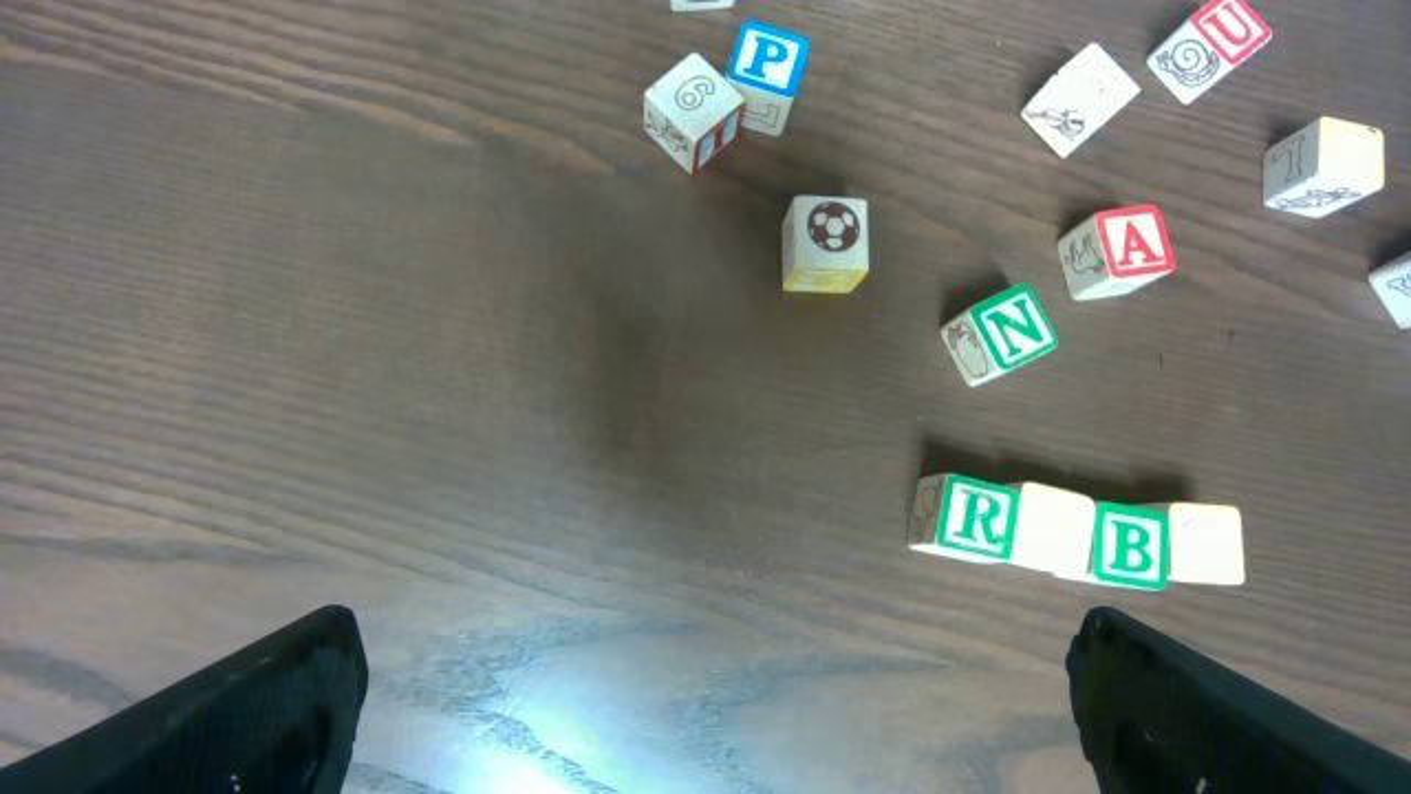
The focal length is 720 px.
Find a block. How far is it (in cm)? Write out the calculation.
Position in the image: (1090, 89)
Opposite edges: (1056, 75), (1101, 124)
Span in the image = sqrt((1101 - 1056)^2 + (124 - 75)^2) = 67 px
Physical span ≈ 2.9 cm
Depth = focal length * physical span / span in the image = 720 * 2.9 / 67 = 31.2 cm
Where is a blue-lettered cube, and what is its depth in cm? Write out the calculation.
Position in the image: (772, 51)
Opposite edges: (728, 67), (800, 89)
Span in the image = sqrt((800 - 728)^2 + (89 - 67)^2) = 75 px
Physical span ≈ 3.1 cm
Depth = focal length * physical span / span in the image = 720 * 3.1 / 75 = 29.8 cm
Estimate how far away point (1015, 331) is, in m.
0.283
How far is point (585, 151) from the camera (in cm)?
31.3
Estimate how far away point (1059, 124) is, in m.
0.321
